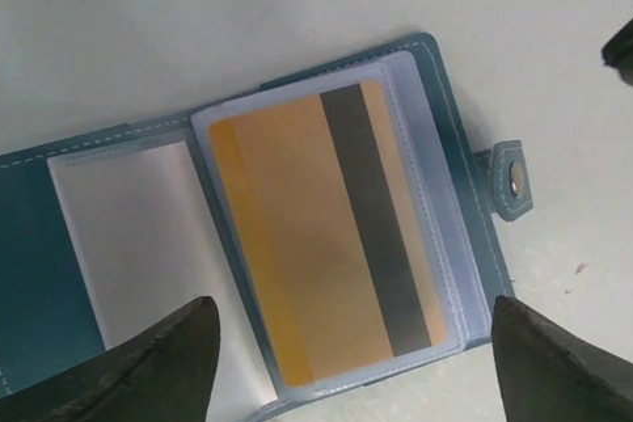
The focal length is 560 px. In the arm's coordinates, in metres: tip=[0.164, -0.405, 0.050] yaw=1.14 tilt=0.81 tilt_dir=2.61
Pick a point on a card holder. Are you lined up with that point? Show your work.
Card holder: at (54, 286)
Where the gripper would land if it went straight down: (346, 292)
Offset right in the picture ≈ -0.084 m
Offset up in the picture ≈ 0.005 m
Picture right, in the arm's axes = (cos(yaw), sin(yaw)) = (cos(1.14), sin(1.14)) = (0.418, 0.909)
Picture up, in the arm's axes = (-sin(yaw), cos(yaw)) = (-0.909, 0.418)
Move = offset right * picture right + offset up * picture up = -0.084 * (0.418, 0.909) + 0.005 * (-0.909, 0.418) = (-0.040, -0.074) m
New position = tip + move = (0.164, -0.405) + (-0.040, -0.074) = (0.124, -0.479) m
Distance to move = sqrt((-0.040)^2 + (-0.074)^2) = 0.084 m
Lined up (within 0.02 m)? 0.084 >= 0.02, so no
